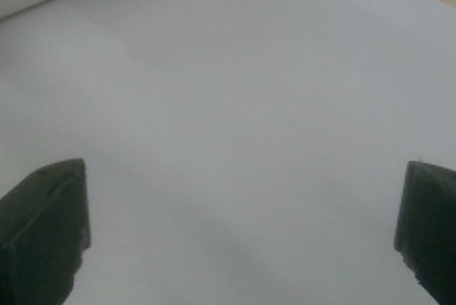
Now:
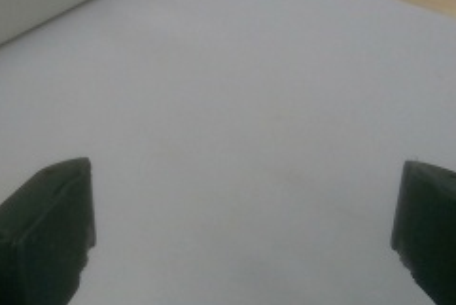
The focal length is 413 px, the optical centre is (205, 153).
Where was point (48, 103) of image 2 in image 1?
[78, 75]
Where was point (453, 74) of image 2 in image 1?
out of view
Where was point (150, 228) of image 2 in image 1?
[180, 222]
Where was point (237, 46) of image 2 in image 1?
[279, 37]
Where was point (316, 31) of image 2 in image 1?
[363, 30]
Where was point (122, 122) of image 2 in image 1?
[155, 105]
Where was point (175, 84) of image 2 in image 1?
[212, 70]
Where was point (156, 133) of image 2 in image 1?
[190, 121]
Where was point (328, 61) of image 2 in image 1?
[373, 64]
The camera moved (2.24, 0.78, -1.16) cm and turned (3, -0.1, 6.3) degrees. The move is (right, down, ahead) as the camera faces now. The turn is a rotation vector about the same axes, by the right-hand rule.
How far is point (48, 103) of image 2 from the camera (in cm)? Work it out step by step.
Match in image 1: (78, 75)
Lens distortion: small
Corrected for the turn = (78, 75) rotated by (-3, 0.1, -6.3) degrees = (73, 111)
Parallax in x = 73 - 48 = 25 px
Pixels from centre = 73 - 205 = -132 px
Depth = (focal length × move right - pixels from centre × move ahead) / parallax = (413 × 2.24 - (-132) × (-1.16)) / 25 = (925.12 - 153.12) / 25 = 772 / 25 = 30.9 cm
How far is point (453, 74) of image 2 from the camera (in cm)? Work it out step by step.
Match in image 1: out of view, so can't triangulate
Estimated depth ≈ 29.4 cm
